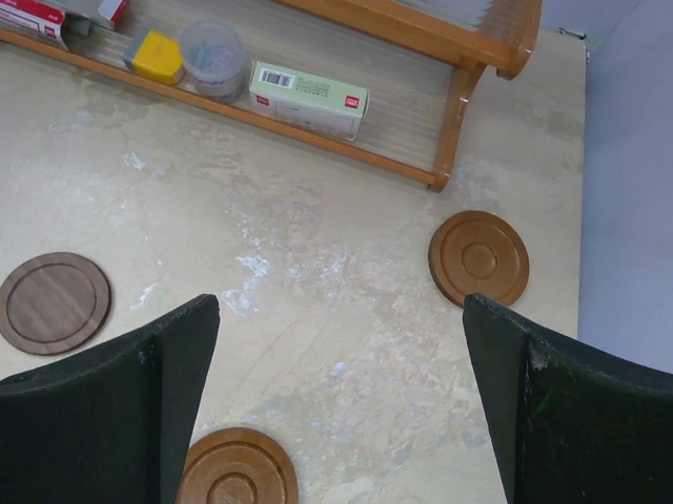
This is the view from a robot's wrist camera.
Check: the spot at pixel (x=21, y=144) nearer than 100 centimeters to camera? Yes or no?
yes
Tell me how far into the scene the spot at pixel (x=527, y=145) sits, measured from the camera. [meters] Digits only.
0.497
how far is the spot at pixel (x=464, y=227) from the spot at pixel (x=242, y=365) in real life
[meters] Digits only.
0.265
